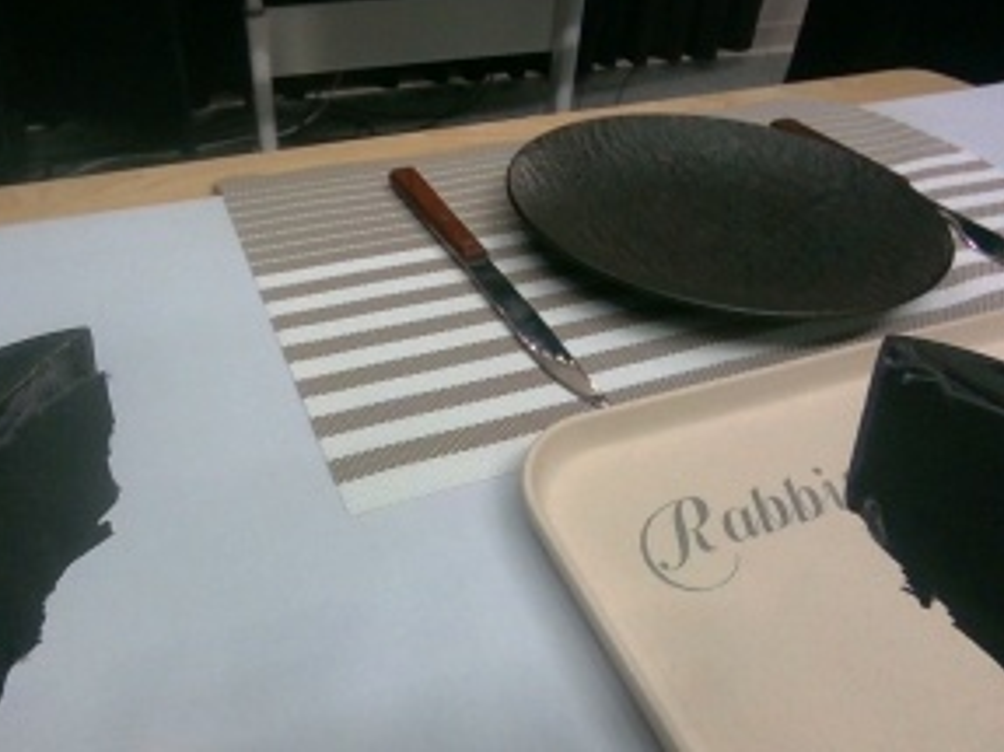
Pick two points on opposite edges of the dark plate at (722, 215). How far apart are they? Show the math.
Actual size ≈ 20.4 cm
Edge pixels: (507, 178), (952, 252)
Size in the image = √((952 − 507)² + (252 − 178)²) = 451 px
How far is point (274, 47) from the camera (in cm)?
169.5
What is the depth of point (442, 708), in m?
0.195
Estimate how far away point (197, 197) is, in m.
0.454
